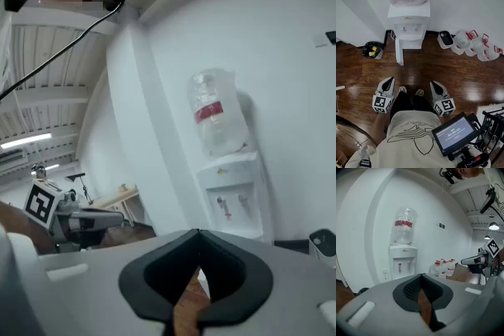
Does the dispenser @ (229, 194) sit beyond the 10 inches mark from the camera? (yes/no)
Yes.
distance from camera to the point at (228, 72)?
18.0 inches.
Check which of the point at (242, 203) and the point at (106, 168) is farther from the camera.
The point at (106, 168).
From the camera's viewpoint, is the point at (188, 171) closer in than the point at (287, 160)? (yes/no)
No.
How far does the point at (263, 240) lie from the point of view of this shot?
16.9 inches.
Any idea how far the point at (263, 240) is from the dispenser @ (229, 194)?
11.6 inches.
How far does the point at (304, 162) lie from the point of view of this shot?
16.8 inches.
